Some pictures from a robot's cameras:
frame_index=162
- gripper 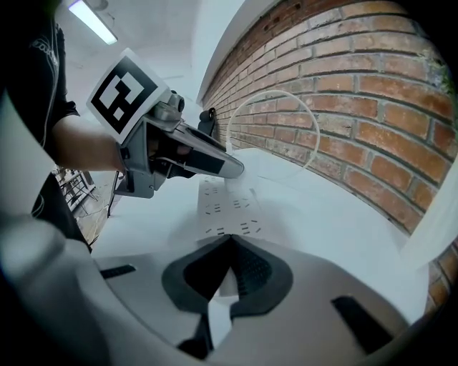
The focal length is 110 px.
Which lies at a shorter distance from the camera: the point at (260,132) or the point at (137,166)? the point at (137,166)
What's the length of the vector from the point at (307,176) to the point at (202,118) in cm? 147.1 cm
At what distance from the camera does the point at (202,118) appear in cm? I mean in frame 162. 131.5 cm
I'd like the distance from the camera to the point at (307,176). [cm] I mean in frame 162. 28.9 cm
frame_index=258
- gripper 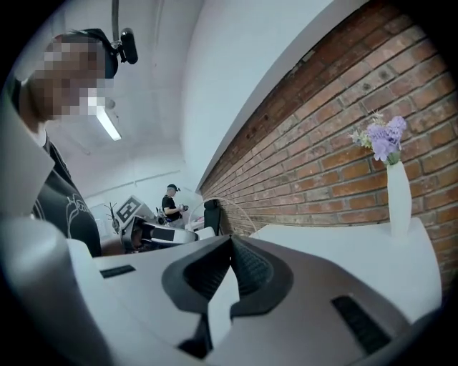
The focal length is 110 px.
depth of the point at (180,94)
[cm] 168.6 cm
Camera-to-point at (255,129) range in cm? 64.2 cm
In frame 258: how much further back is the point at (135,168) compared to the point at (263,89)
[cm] 198.0 cm
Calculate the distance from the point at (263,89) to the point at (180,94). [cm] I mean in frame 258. 219.2 cm
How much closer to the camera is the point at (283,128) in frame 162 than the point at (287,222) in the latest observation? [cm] 20.5 cm
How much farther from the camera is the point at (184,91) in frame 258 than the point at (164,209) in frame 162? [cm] 122.3 cm
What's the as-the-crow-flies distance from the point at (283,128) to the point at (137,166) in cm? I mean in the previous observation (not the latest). 47.7 cm
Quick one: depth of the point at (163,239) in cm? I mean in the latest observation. 15.6 cm
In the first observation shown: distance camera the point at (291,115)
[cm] 33.0 cm
